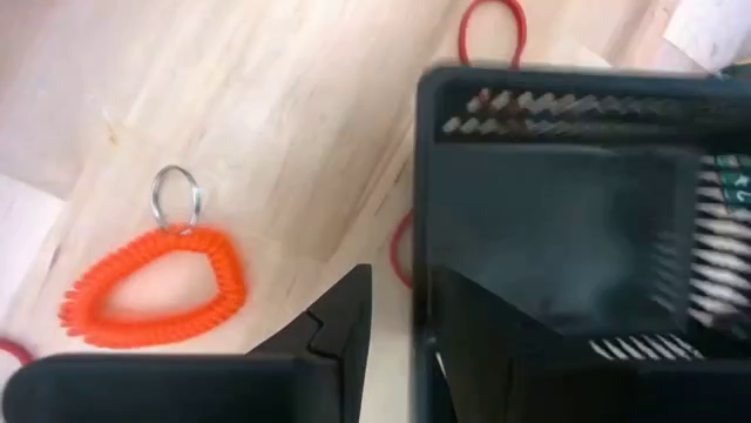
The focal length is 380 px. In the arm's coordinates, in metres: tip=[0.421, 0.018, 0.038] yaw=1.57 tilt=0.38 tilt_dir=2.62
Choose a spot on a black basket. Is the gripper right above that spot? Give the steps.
Black basket: at (582, 217)
Spot straight below the gripper: (374, 256)
Offset right in the picture ≈ 0.093 m
Offset up in the picture ≈ 0.016 m
Picture right, in the arm's axes = (cos(yaw), sin(yaw)) = (cos(1.57), sin(1.57)) = (0.001, 1.000)
Picture up, in the arm's axes = (-sin(yaw), cos(yaw)) = (-1.000, 0.001)
Move = offset right × picture right + offset up × picture up = 0.093 × (0.001, 1.000) + 0.016 × (-1.000, 0.001) = (-0.016, 0.093) m
New position = tip + move = (0.421, 0.018) + (-0.016, 0.093) = (0.405, 0.111) m
Length of the move = √((-0.016)² + 0.093²) = 0.094 m
Lined up (within 0.02 m)? 0.094 ≥ 0.02, so no
